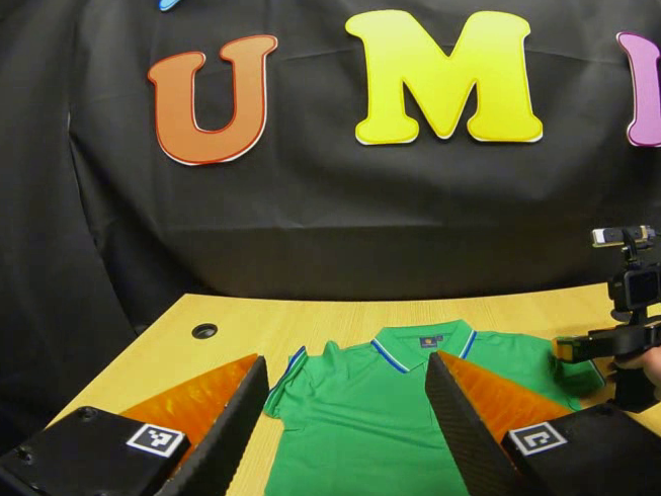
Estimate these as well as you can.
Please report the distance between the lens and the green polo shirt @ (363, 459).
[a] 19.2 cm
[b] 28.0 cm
[b] 28.0 cm
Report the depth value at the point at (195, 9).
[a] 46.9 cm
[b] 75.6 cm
[a] 46.9 cm
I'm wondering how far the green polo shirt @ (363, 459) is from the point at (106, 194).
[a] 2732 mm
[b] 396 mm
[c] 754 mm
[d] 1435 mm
[c] 754 mm
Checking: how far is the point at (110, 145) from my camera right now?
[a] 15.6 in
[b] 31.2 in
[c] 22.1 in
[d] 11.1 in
[c] 22.1 in
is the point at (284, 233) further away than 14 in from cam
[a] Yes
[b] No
[a] Yes
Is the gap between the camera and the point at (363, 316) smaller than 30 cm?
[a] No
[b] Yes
[a] No
